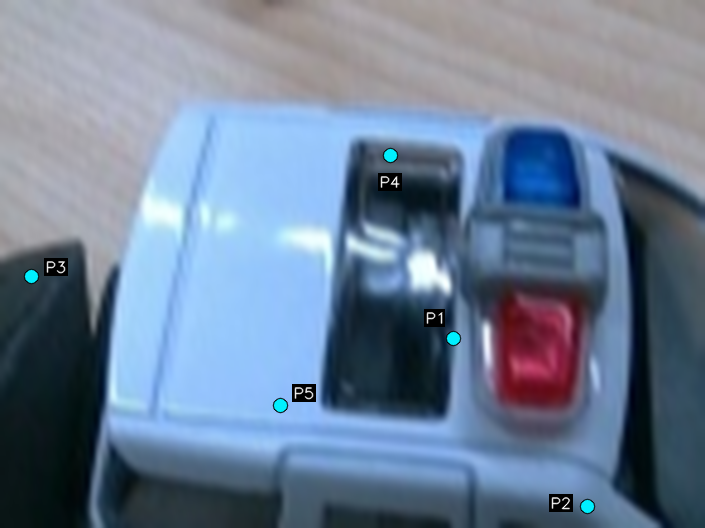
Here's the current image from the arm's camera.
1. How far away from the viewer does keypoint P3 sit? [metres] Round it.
0.08 m
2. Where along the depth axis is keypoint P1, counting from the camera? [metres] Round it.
0.08 m
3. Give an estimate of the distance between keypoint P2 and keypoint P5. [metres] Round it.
0.02 m
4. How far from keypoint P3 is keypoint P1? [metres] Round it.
0.03 m
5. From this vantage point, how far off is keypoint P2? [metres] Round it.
0.07 m
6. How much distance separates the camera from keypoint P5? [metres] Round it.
0.07 m
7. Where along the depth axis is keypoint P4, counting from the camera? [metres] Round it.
0.08 m
